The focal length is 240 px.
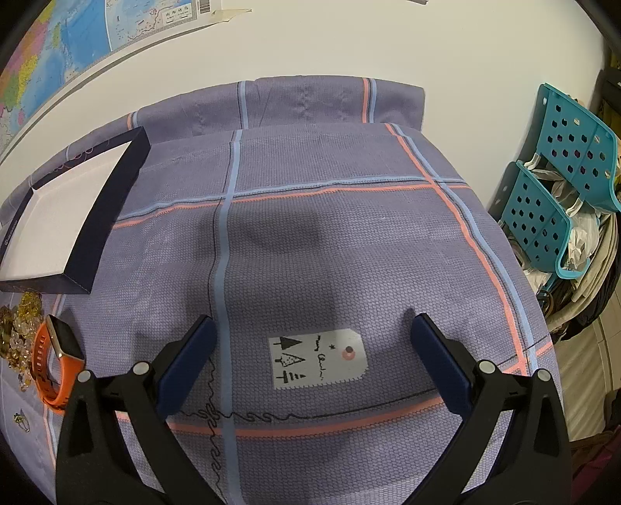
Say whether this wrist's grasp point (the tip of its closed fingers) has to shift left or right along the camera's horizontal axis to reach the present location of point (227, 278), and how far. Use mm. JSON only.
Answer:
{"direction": "left", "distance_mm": 49}

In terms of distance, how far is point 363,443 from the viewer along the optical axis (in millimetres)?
78

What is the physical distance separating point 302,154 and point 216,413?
0.644 feet

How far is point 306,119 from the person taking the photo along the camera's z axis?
0.281 m

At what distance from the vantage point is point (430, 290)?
121 mm

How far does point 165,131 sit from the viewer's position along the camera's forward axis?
250 mm

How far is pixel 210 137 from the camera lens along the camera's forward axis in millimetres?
220

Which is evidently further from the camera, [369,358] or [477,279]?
[477,279]

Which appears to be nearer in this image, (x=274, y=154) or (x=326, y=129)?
(x=274, y=154)

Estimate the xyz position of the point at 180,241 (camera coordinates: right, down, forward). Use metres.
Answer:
(-0.089, -0.006, 0.142)

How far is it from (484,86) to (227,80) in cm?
41.8

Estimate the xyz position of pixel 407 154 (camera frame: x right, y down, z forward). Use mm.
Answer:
(89, -91, 200)

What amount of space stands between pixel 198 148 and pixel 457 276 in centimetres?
25.4

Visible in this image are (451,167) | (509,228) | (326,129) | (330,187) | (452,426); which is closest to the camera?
(452,426)

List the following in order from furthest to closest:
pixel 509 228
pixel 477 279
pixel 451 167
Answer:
pixel 509 228 > pixel 451 167 > pixel 477 279

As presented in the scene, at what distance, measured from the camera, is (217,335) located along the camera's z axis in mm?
108

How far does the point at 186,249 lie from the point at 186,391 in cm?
9.3

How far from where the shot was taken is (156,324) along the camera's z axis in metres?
0.109

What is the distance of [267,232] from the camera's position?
145 millimetres

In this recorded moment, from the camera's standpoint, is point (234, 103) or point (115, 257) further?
point (234, 103)

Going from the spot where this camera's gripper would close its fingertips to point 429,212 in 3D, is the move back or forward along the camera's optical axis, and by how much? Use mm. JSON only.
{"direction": "forward", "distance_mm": 26}

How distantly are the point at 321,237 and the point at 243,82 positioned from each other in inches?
9.77

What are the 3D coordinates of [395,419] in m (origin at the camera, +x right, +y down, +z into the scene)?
(0.038, 0.077, 0.084)

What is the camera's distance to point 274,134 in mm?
218

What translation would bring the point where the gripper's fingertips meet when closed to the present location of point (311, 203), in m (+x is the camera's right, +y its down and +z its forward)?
(-0.002, -0.068, 0.030)

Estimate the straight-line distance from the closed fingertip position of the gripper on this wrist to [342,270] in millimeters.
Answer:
29

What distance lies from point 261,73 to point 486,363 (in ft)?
1.150
